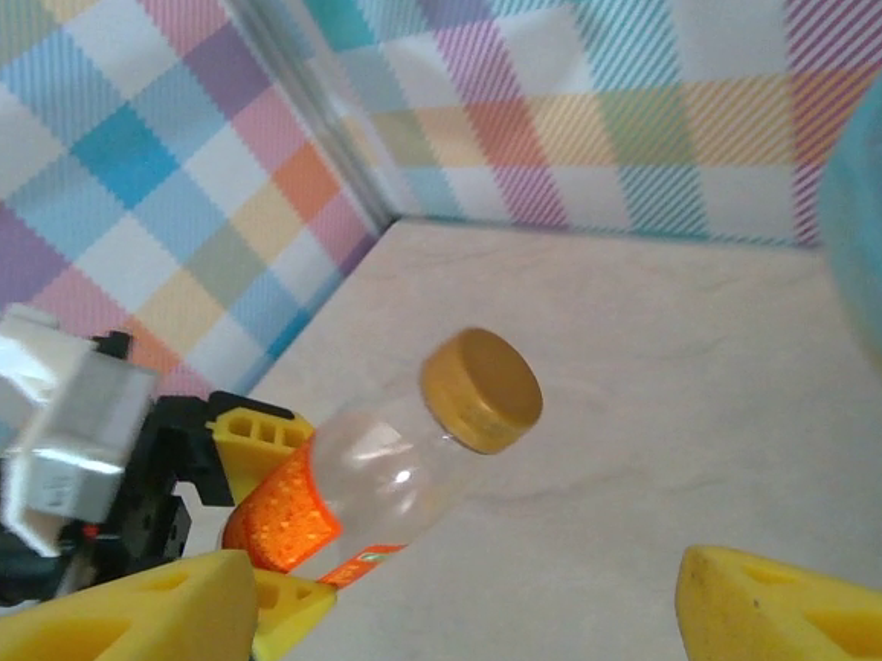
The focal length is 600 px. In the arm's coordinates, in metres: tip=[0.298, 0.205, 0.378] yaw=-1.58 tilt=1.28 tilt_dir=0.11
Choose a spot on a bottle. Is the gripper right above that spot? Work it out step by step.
Bottle: at (386, 466)
Spot straight below the gripper: below the image
Offset right in the image: about -0.054 m
Offset up in the image: about 0.077 m
Image right, in the arm's axes = (cos(yaw), sin(yaw)) = (cos(-1.58), sin(-1.58)) = (-0.009, -1.000)
Image up, in the arm's axes = (-sin(yaw), cos(yaw)) = (1.000, -0.009)
Move = offset right * image right + offset up * image up = -0.054 * (-0.009, -1.000) + 0.077 * (1.000, -0.009) = (0.077, 0.053) m
Target = tip + move = (0.298, 0.205) + (0.077, 0.053) = (0.375, 0.258) m
Distance to move = sqrt(0.077^2 + 0.053^2) = 0.093 m
Lined up (within 0.02 m)? 0.093 >= 0.02, so no
